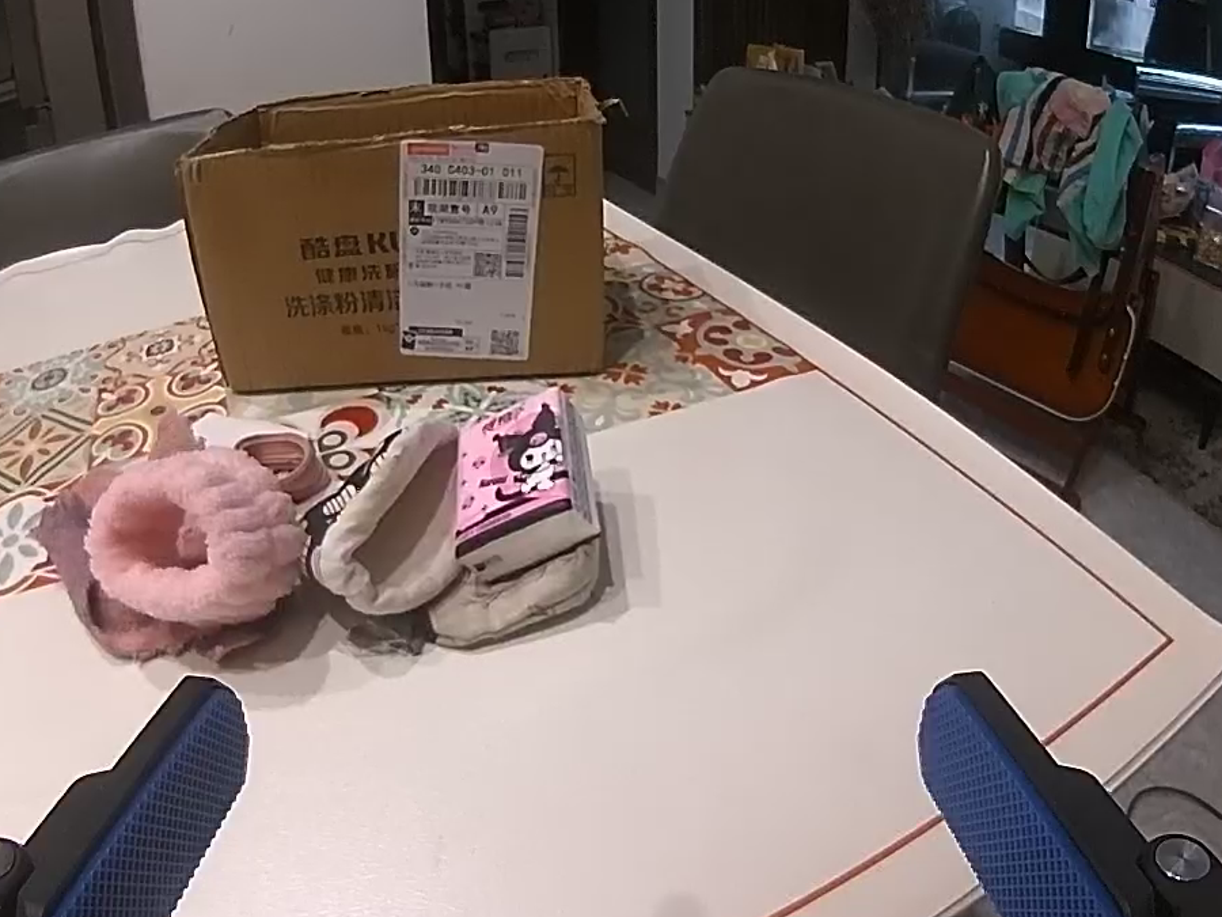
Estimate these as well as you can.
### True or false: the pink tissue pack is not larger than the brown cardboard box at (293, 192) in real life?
true

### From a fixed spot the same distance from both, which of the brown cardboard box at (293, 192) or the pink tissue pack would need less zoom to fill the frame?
the brown cardboard box

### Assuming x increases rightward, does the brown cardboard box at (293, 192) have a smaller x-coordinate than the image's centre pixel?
yes

